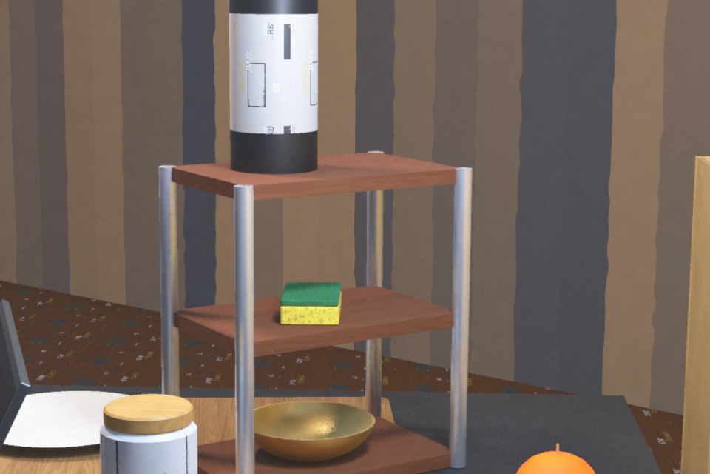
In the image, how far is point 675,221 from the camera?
3894 mm

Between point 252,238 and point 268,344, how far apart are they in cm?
10.8

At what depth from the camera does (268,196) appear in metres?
1.404

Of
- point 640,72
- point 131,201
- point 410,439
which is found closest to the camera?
point 410,439

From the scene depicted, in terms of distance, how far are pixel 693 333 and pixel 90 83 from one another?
12.027 ft

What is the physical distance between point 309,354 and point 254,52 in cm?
314.8

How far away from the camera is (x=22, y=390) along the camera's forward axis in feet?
3.929

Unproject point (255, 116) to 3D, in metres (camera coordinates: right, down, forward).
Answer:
(-0.097, -0.117, 1.462)

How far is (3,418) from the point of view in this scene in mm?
1202

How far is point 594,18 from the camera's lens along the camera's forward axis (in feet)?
12.989

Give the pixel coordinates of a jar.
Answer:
[149, 435]

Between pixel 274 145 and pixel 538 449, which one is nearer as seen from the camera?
pixel 274 145

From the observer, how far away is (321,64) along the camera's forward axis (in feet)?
14.885

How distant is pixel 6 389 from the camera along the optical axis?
1246 mm

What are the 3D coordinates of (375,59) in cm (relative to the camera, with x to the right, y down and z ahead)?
(6.0, -52.2, 441.2)

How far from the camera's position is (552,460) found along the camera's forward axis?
1.371 m

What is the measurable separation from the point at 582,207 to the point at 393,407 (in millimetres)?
2353

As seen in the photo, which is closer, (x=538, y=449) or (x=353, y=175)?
(x=353, y=175)
